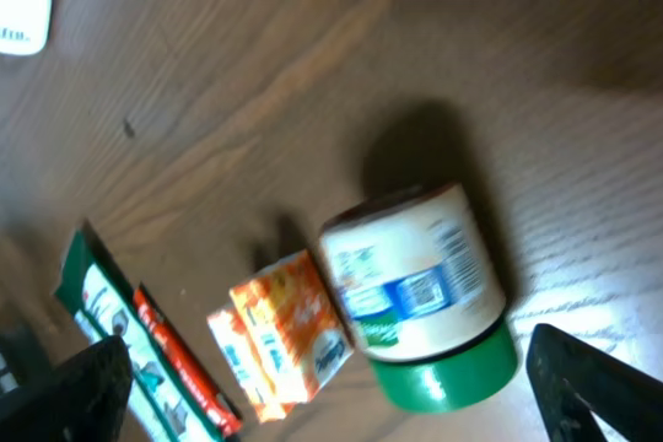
What's the sideways direction that gets the gripper in line with the green lid? Right
Which direction in the image, down or up, should the green lid be moved toward the green-lidded jar? Up
To line up with the green-lidded jar, does the gripper go right or left? Right
The small orange tissue packet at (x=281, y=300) to the right of the gripper? Yes or no? No
From the small orange tissue packet, which vertical direction in the image leads to the green lid? Say up or down. Down
